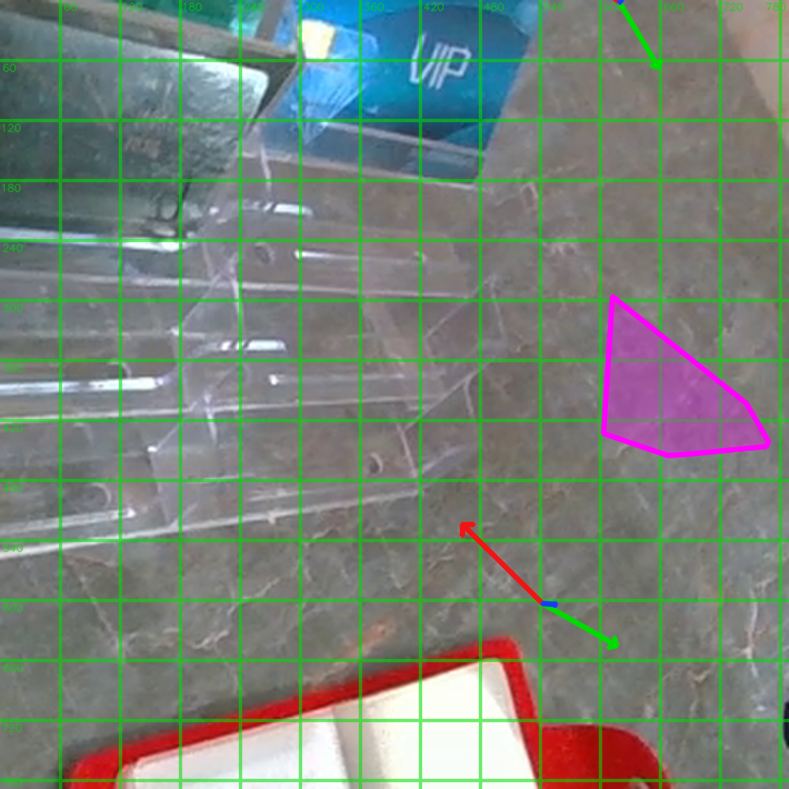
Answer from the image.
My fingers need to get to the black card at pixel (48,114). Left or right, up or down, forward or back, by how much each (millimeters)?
50 to the left, 30 up, 114 forward

